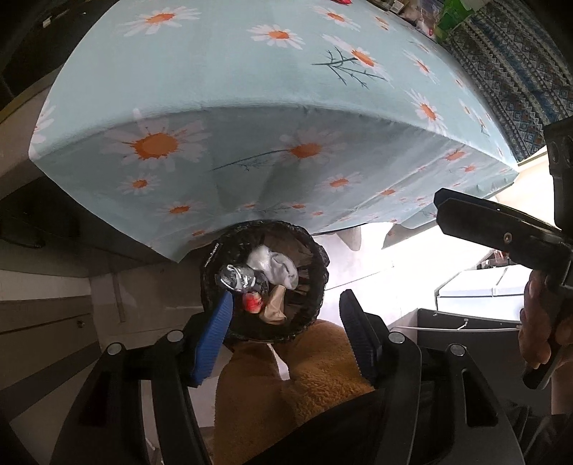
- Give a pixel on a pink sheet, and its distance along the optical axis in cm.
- I don't see a pink sheet.
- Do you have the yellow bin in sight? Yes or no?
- no
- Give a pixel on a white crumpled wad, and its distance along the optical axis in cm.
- <275, 265>, 48.1 cm
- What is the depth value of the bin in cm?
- The camera is separated from the bin by 49.5 cm.
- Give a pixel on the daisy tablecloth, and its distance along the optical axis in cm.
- <250, 89>, 9.2 cm
